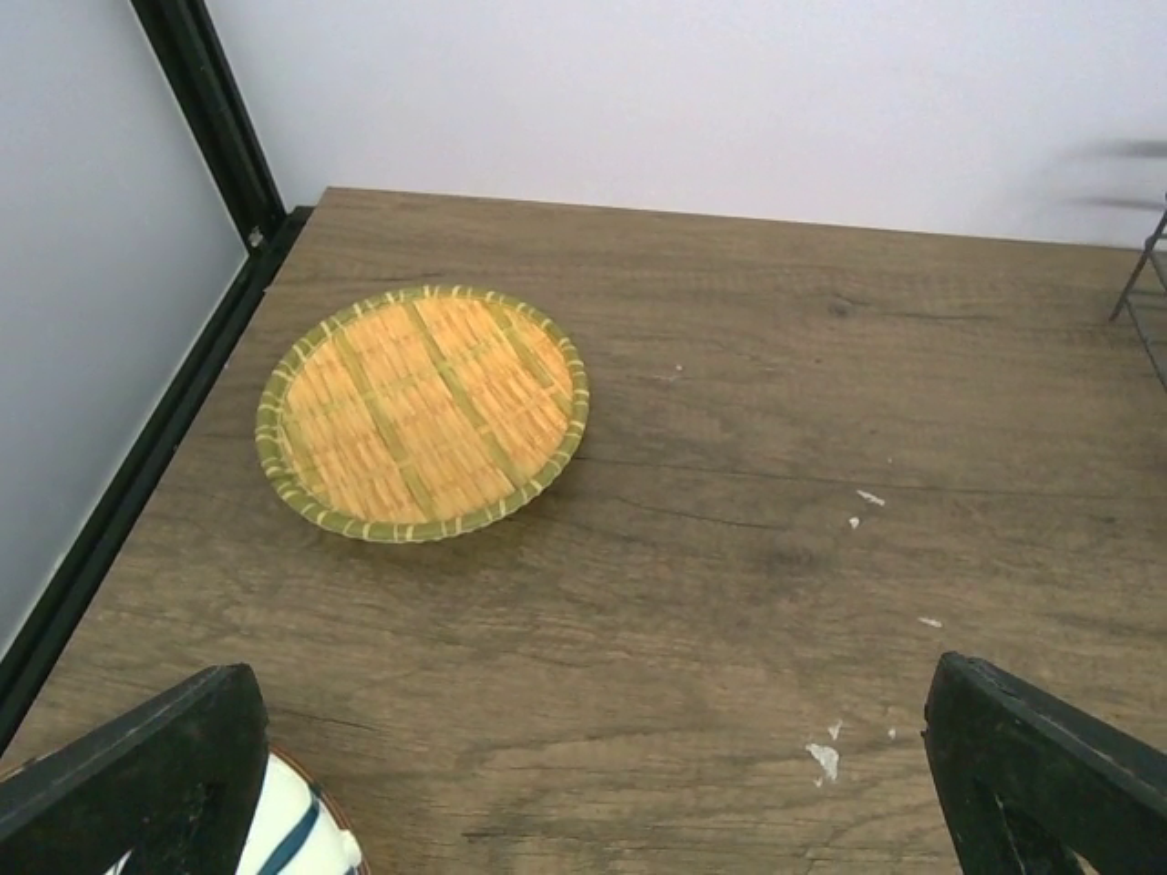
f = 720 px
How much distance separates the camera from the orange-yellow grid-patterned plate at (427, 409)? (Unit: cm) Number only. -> 40
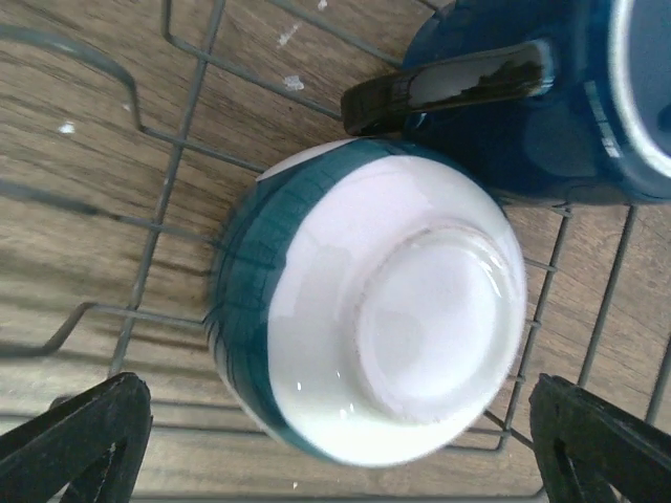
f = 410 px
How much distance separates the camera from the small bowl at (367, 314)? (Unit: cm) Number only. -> 10
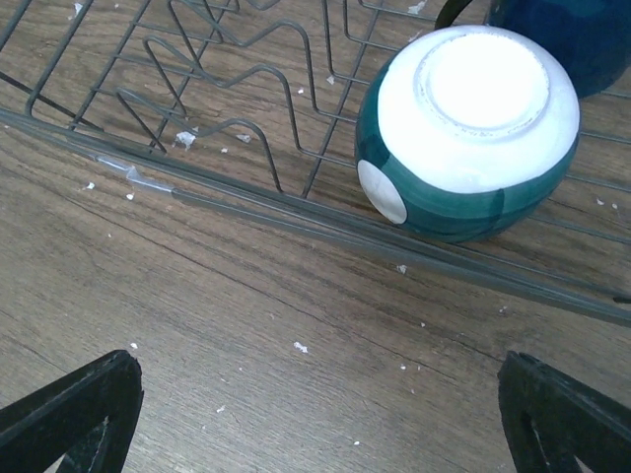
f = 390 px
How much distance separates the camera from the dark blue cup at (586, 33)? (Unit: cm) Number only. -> 19
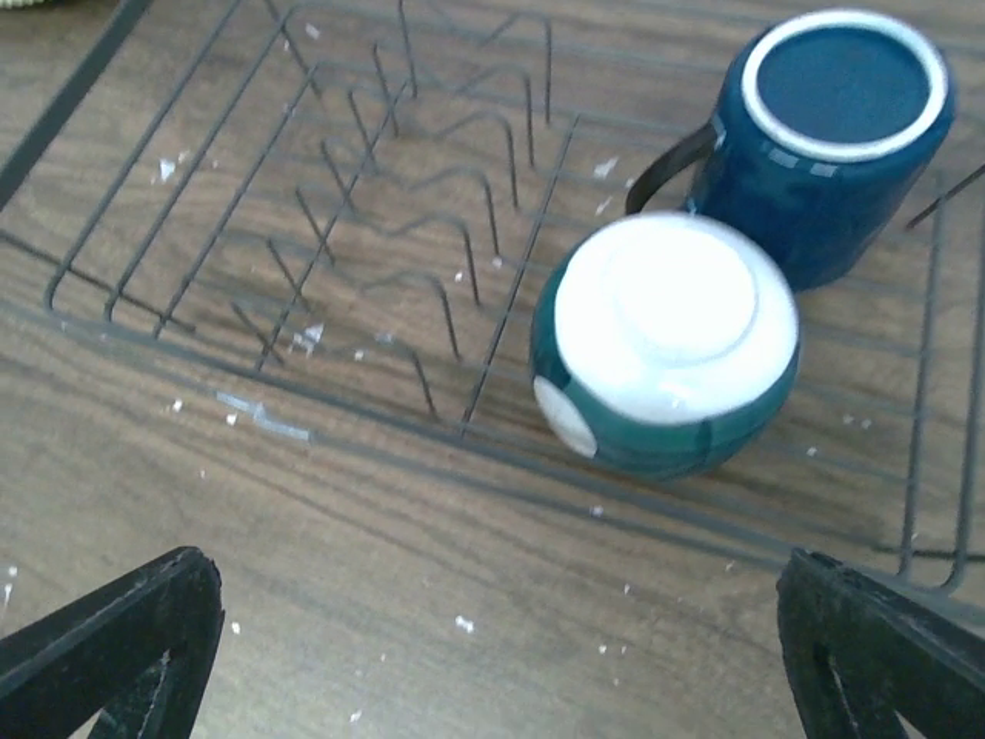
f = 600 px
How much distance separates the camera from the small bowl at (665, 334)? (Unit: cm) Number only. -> 22
